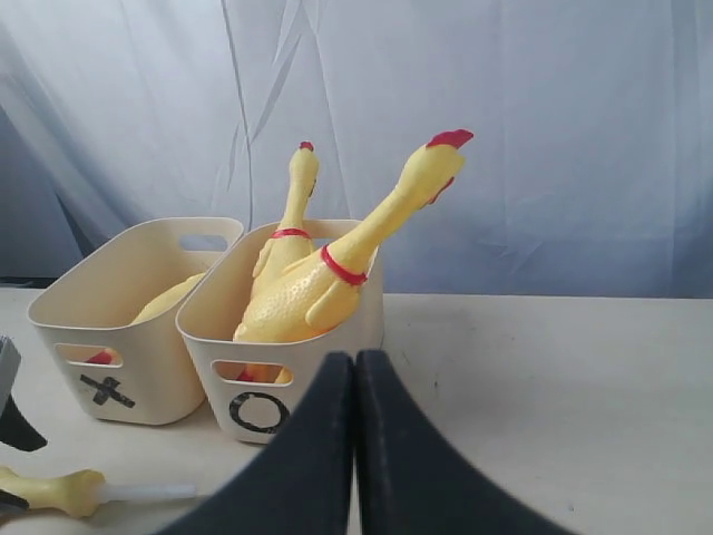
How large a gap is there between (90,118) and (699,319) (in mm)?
968

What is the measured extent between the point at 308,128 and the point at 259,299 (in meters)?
0.400

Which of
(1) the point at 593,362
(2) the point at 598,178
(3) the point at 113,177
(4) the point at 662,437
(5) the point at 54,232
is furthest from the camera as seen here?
(5) the point at 54,232

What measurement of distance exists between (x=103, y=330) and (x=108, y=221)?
1.998 ft

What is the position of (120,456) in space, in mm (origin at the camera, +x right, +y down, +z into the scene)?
(-246, 223, 582)

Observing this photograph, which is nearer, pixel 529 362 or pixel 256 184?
pixel 529 362

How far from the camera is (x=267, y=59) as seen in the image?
79.9 cm

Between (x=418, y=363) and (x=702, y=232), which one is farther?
(x=702, y=232)

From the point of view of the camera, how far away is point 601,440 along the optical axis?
52.5 cm

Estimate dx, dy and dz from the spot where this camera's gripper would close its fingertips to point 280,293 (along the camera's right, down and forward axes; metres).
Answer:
(-0.067, 0.013, 0.374)

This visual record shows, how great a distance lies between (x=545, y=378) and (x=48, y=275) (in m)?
1.128

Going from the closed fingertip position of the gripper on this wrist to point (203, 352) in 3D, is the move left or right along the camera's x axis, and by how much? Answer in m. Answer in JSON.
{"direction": "left", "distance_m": 0.139}

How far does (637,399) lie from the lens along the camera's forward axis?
1.849ft

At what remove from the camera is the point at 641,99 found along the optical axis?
2.286 ft

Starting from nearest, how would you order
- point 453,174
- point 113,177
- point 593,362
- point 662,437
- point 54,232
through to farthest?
point 453,174 → point 662,437 → point 593,362 → point 113,177 → point 54,232

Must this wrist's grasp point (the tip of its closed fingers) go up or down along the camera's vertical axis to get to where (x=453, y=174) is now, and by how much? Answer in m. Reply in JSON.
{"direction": "up", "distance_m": 0.092}

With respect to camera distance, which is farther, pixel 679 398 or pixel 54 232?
pixel 54 232

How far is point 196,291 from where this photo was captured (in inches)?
22.77

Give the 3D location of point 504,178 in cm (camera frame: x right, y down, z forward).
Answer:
(21.7, -9.6, 80.1)

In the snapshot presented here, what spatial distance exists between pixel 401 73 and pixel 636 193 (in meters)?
0.364

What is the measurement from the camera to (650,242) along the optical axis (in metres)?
0.797

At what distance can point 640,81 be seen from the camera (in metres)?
0.686

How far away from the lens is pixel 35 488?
517mm

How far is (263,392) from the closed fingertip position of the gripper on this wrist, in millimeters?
421

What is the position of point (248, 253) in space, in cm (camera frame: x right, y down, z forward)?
(-13.1, 1.1, 67.7)

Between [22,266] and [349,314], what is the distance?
107.2cm

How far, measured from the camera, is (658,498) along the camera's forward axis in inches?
18.29
